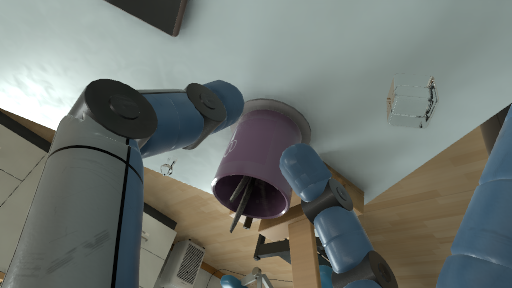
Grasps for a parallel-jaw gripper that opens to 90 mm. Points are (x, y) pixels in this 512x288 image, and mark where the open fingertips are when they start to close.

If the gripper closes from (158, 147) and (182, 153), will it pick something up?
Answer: No

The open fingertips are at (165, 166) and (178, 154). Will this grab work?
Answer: Yes

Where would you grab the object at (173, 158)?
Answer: [[158, 154], [184, 166]]

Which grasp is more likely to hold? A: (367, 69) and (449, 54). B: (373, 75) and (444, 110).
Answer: B

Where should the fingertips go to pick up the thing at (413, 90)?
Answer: [[377, 89], [442, 97]]

